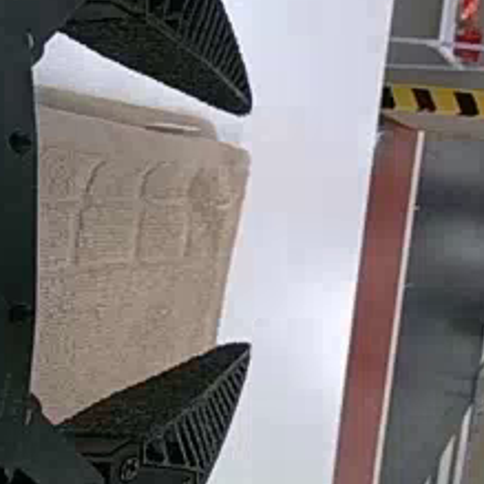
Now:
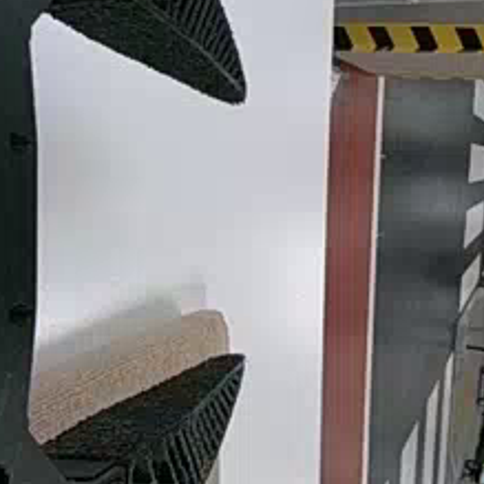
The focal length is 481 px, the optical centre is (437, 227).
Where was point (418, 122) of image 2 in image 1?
[455, 174]
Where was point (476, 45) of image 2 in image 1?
out of view
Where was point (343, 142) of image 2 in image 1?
[379, 194]
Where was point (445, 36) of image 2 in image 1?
out of view
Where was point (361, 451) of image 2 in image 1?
out of view
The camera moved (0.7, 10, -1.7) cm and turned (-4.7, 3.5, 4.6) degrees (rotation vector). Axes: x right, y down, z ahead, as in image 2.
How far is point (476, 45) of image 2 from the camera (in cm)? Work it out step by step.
Same point in image 1: out of view, so can't triangulate
Estimated depth ~ 195.4 cm
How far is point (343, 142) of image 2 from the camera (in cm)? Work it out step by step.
Same point in image 1: (379, 194)
Lens distortion: small
Without the rotation = (379, 194) rotated by (4.7, -3.5, -4.6) degrees = (344, 160)
Disparity in y = 160 - 142 = 18 px
Pixels from centre = 160 - 227 = -67 px
Depth = (focal length * move down - pixels from centre * move ahead) / disparity = (481 * 10 - (-67) * (-1.7)) / 18 = (4810 - 113.9) / 18 = 4696.1 / 18 = 260.9 cm
